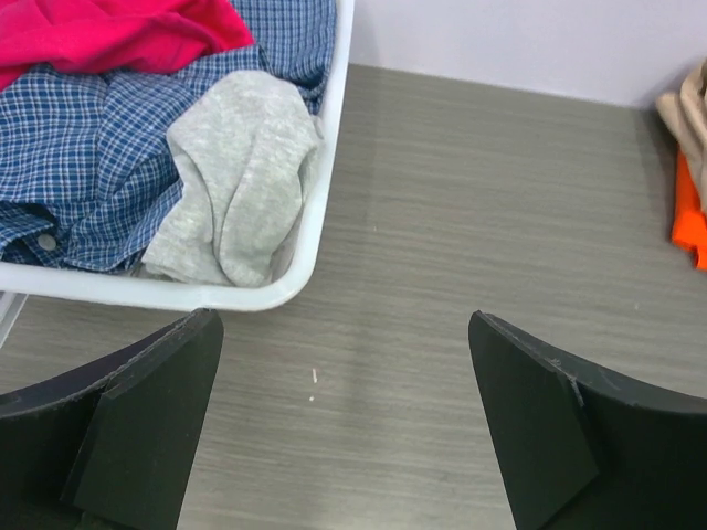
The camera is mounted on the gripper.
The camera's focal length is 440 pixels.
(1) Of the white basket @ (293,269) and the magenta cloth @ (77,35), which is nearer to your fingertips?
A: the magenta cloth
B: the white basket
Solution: B
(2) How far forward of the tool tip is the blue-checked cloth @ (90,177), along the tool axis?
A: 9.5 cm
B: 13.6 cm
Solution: B
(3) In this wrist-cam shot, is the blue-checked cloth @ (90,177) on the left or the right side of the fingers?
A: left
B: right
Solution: A
